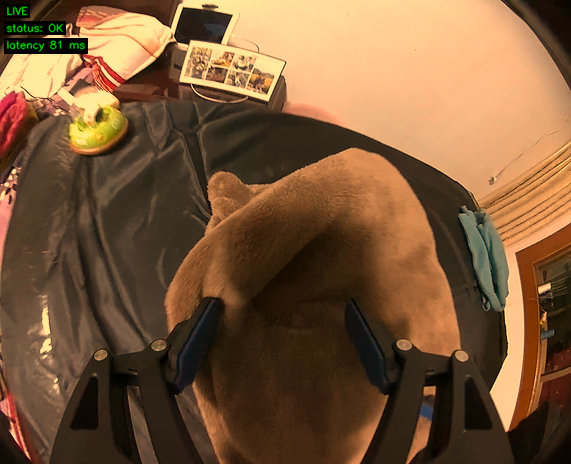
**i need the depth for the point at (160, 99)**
~18.0 inches

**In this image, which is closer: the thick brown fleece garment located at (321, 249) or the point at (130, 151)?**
the thick brown fleece garment located at (321, 249)

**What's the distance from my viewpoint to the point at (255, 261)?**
~4.3 inches

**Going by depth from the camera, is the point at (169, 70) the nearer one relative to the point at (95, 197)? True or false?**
false

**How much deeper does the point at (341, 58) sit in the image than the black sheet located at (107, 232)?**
~17.2 inches

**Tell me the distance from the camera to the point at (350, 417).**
~3.8 inches

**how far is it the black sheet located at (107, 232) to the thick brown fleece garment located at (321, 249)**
~6.9 inches

